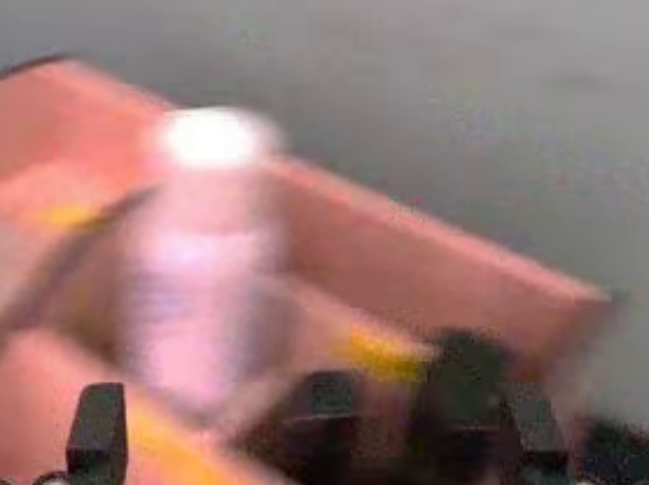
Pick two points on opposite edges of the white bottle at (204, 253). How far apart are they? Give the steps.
Real size ~ 10.2 cm
Edges: (185, 415), (221, 109)
Size in the image = sqrt((221 - 185)**2 + (415 - 109)**2) = 308 px
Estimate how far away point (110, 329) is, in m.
0.362
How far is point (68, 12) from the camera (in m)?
0.529
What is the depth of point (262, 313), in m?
0.297
